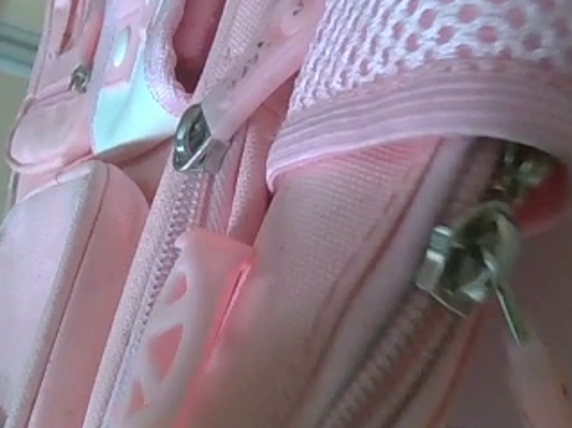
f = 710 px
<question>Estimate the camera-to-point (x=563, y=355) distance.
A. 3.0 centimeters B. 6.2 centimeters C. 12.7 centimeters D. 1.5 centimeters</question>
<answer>C</answer>
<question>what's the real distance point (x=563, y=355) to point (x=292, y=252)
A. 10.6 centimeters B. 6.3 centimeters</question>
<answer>B</answer>
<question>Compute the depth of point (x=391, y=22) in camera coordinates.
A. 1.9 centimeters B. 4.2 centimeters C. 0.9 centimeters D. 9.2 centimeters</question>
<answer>D</answer>
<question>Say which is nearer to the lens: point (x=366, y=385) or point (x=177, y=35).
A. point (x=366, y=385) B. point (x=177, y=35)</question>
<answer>A</answer>
